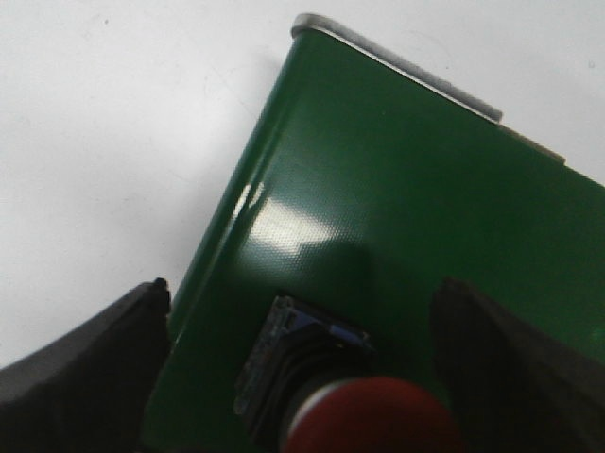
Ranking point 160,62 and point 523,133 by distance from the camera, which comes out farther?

Point 523,133 lies farther out.

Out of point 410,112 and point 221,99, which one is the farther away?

It's point 221,99.

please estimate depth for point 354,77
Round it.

Approximately 0.16 m.

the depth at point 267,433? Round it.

Maybe 0.12 m.

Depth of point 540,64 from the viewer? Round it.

0.26 m from the camera.

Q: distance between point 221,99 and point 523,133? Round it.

0.16 m or so.

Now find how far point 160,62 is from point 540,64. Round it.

About 0.20 m.

